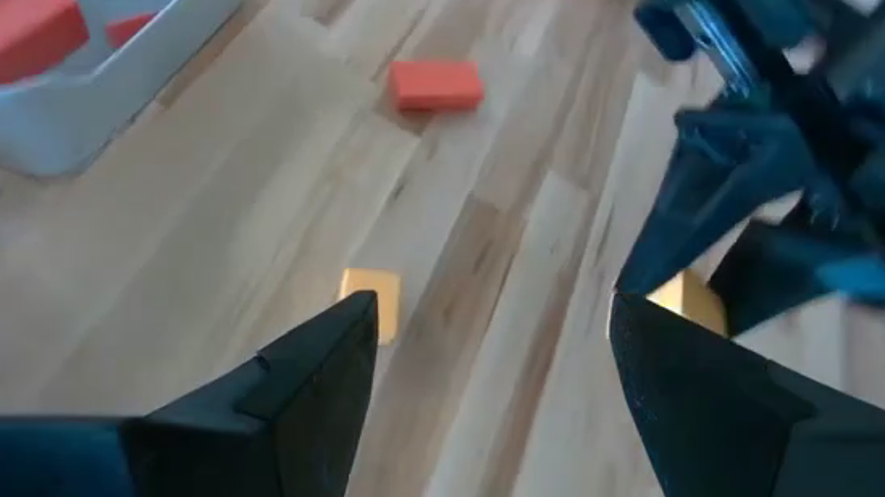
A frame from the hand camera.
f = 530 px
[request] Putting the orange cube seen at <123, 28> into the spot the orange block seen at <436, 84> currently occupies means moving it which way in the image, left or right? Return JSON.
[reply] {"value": "right"}
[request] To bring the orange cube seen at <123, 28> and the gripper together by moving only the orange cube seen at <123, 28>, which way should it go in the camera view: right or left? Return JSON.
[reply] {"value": "right"}
